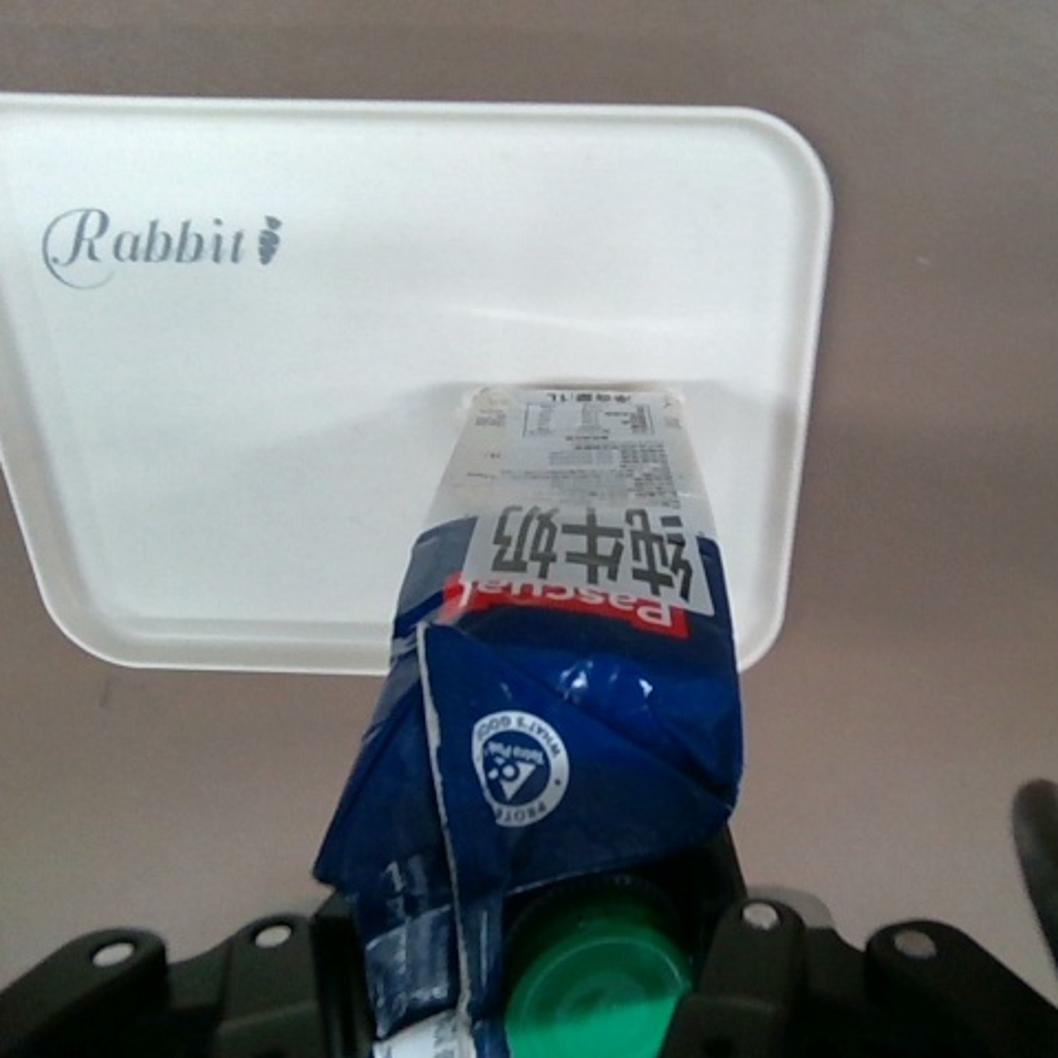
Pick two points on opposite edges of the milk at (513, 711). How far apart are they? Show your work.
Physical size ~ 6.3 cm
Opposite edges: (388, 673), (739, 782)
Size in pixels = sqrt((739 - 388)**2 + (782 - 673)**2) = 368 px
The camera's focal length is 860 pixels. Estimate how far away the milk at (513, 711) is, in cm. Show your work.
Depth = focal length * physical size / size in pixels = 860 * 6.3 / 368 = 14.7 cm
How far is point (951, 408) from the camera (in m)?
0.323
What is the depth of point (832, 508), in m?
0.341
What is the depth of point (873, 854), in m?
0.423
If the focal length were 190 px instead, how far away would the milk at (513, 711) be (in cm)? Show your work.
Depth = focal length * physical size / size in pixels = 190 * 6.3 / 368 = 3.3 cm
